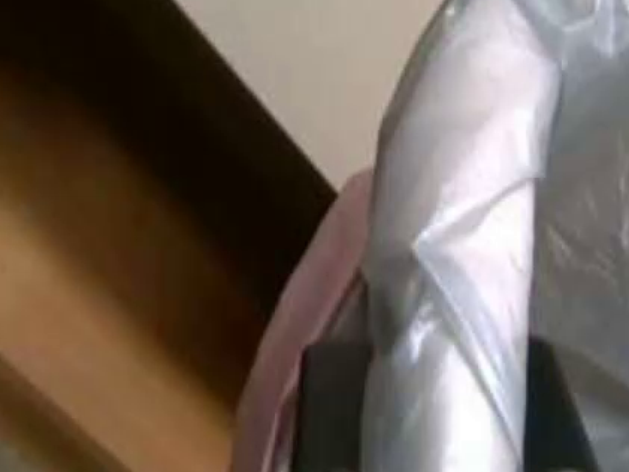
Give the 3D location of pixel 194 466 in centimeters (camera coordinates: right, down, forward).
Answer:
(-8.0, 11.7, 49.1)

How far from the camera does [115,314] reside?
0.501 metres

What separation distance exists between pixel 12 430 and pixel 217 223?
21.6 cm

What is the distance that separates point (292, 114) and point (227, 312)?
279 millimetres

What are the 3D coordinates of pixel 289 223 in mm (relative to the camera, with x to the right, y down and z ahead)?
(-22, -8, 680)

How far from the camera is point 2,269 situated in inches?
17.96

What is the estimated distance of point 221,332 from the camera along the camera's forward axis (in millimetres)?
567

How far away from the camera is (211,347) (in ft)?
1.813

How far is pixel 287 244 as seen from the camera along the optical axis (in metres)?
0.668

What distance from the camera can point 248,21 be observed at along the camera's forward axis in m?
0.310

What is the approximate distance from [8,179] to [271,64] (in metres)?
0.252

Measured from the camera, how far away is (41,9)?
0.587 m

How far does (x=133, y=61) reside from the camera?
0.633 meters

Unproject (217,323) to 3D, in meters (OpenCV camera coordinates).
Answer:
(-0.074, 0.051, 0.568)

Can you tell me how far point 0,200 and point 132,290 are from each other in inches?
3.77

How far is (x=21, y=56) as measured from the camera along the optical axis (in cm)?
54.8
